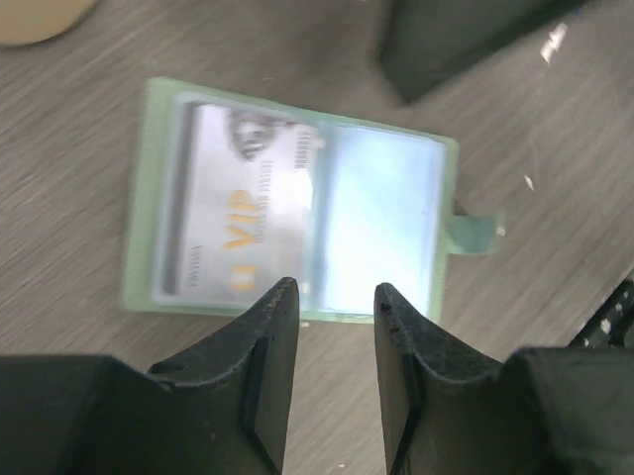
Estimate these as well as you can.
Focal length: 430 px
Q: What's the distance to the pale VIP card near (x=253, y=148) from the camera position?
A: I'd say 19.5 cm.
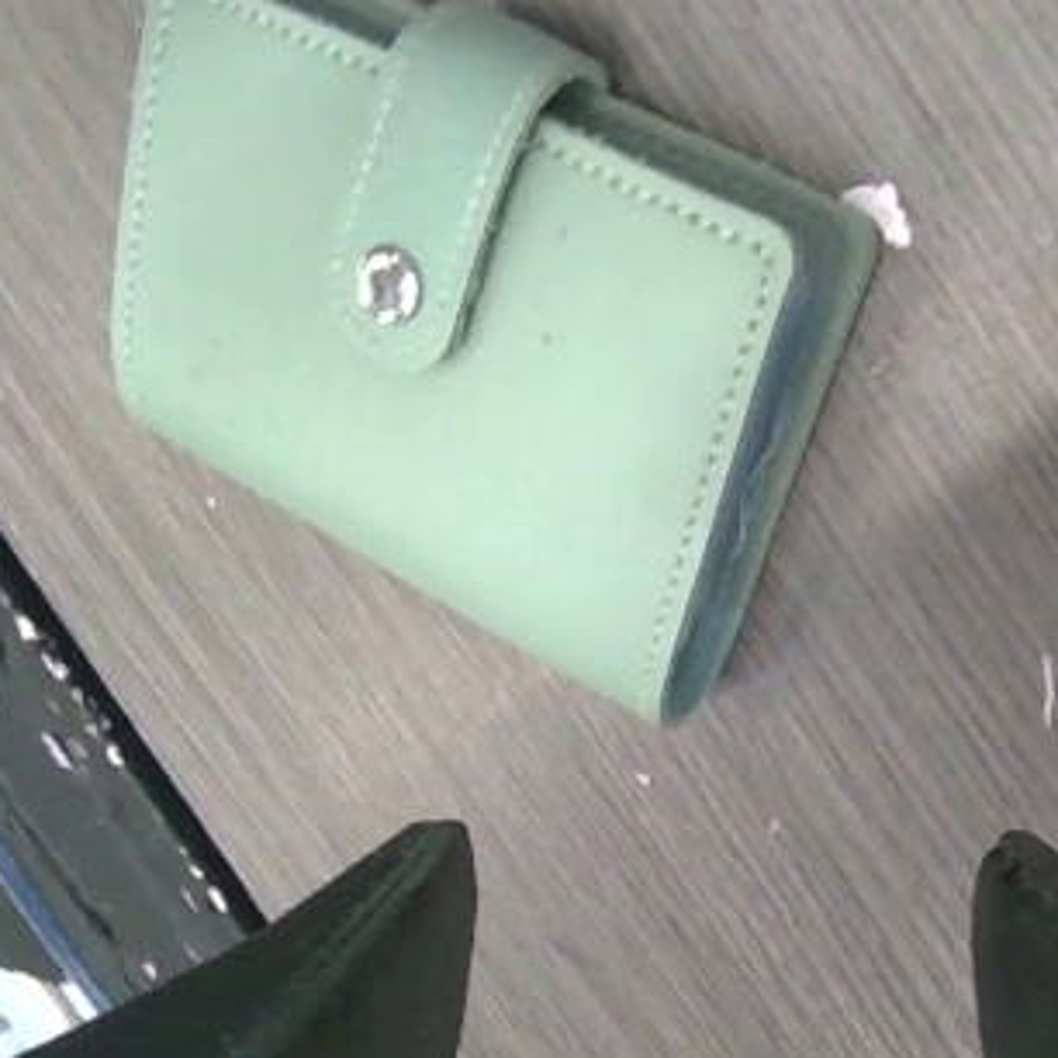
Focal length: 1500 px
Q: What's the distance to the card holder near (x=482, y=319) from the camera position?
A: I'd say 19.4 cm.
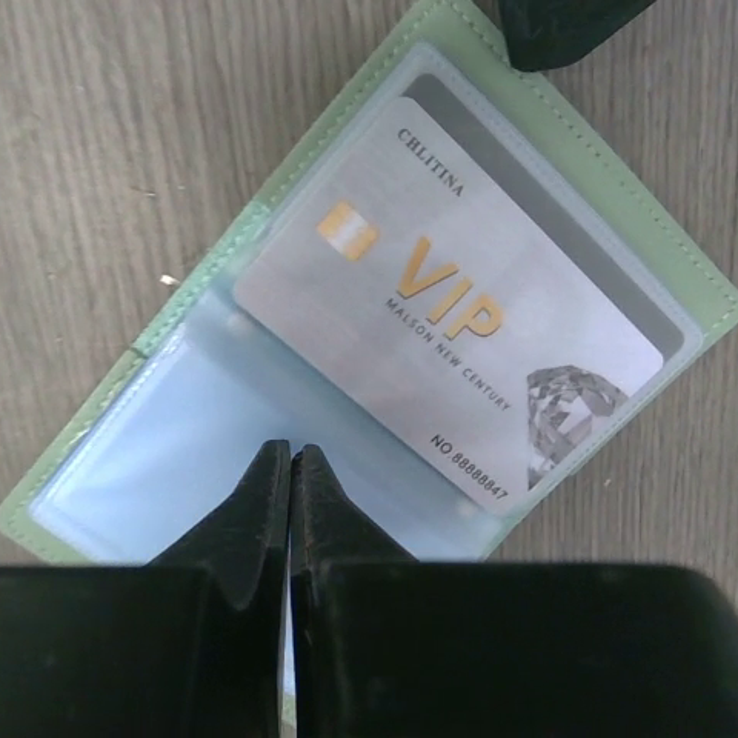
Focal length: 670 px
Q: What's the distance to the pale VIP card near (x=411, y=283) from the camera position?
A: I'd say 14.2 cm.
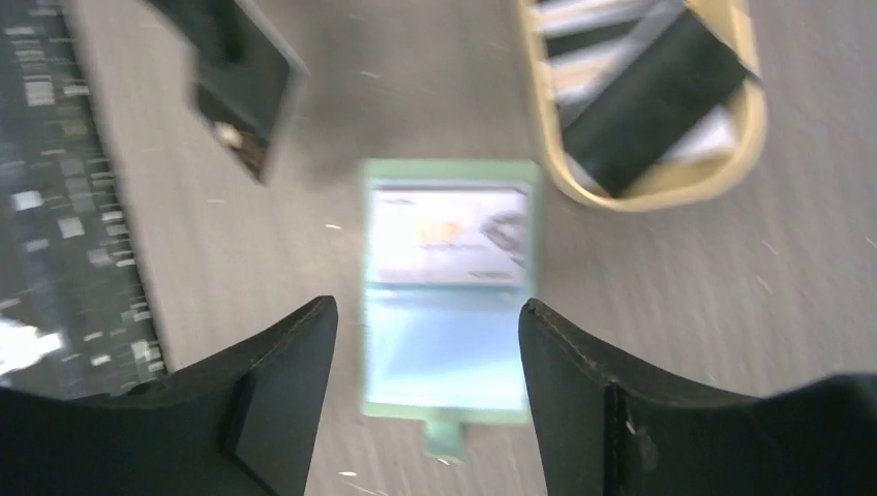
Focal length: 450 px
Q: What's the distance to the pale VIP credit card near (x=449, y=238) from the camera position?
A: I'd say 26.3 cm.
